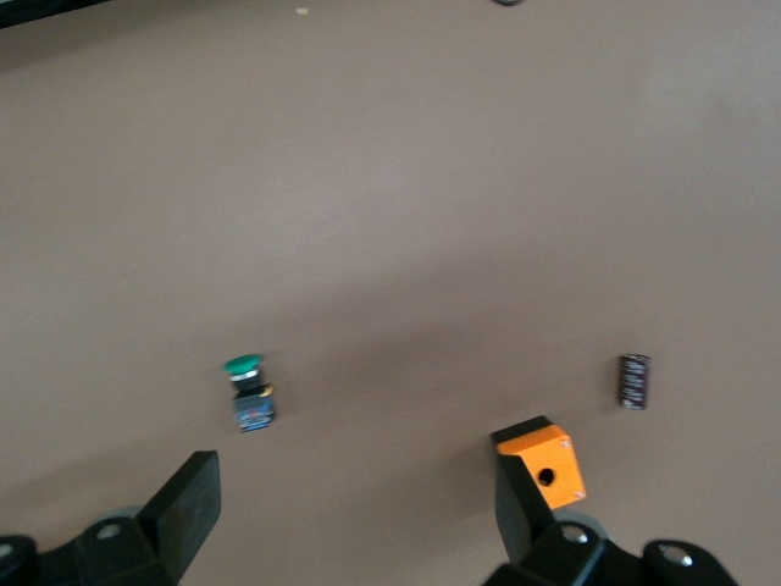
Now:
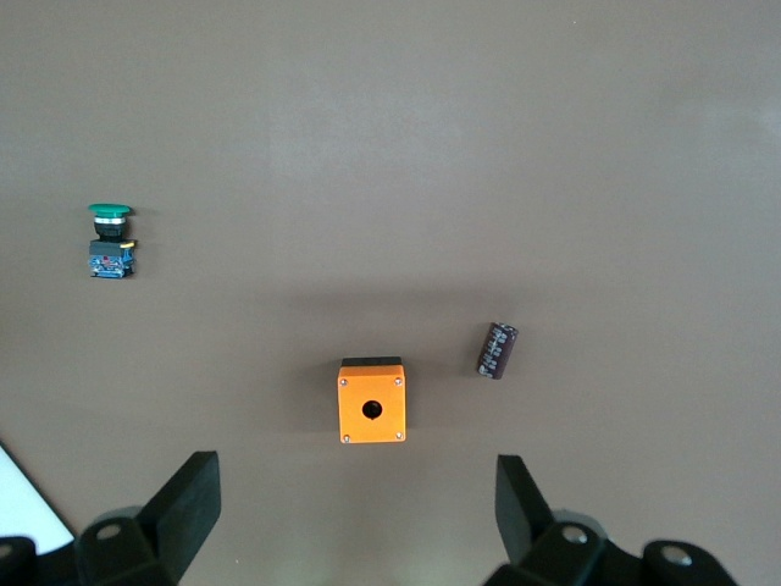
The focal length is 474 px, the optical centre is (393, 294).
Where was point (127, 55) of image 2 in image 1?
[223, 217]
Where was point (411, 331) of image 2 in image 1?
[548, 388]
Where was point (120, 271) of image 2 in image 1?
[266, 419]
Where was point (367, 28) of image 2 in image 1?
[435, 126]
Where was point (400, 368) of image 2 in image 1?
[556, 428]
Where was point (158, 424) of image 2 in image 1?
[331, 551]
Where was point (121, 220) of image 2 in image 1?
[255, 371]
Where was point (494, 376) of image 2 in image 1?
[643, 407]
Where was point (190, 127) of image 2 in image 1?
[296, 264]
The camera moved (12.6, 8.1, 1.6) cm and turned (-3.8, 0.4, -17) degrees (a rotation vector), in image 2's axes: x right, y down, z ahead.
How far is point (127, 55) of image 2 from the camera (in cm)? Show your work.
Match in image 1: (223, 217)
Lens distortion: small
Corrected for the turn = (223, 217) rotated by (3.8, -0.4, 17) degrees = (252, 137)
Shift in x = 252 − 127 = 125 px
Pixels from centre = 252 − 393 = -141 px
Depth = (focal length × move right − pixels from centre × move ahead) / shift = (474 × 12.6 − (-141) × 1.6) / 125 = (5972.4 − (-225.6)) / 125 = 6198 / 125 = 49.6 cm
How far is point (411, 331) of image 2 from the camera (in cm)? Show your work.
Match in image 1: (548, 388)
Lens distortion: small
Corrected for the turn = (548, 388) rotated by (3.8, -0.4, 17) degrees = (513, 396)
Shift in x = 513 − 411 = 102 px
Pixels from centre = 513 − 393 = 120 px
Depth = (focal length × move right − pixels from centre × move ahead) / shift = (474 × 12.6 − 120 × 1.6) / 102 = (5972.4 − 192) / 102 = 5780.4 / 102 = 56.7 cm
